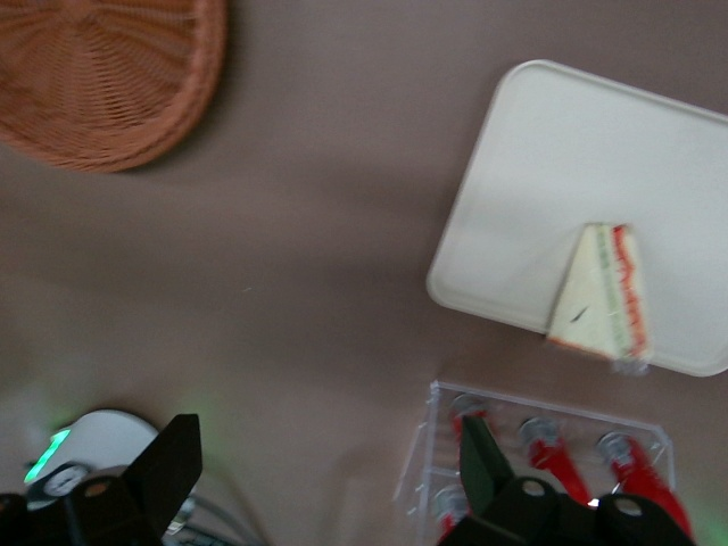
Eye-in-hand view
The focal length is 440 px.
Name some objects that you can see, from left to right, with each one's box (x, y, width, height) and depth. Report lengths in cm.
brown wicker basket: [0, 0, 226, 172], 43.0 cm
clear plastic container: [395, 381, 281, 165], 59.6 cm
white tray: [428, 60, 300, 315], 43.5 cm
red bottle: [519, 417, 74, 89], 53.4 cm
red bottle: [597, 432, 95, 105], 54.9 cm

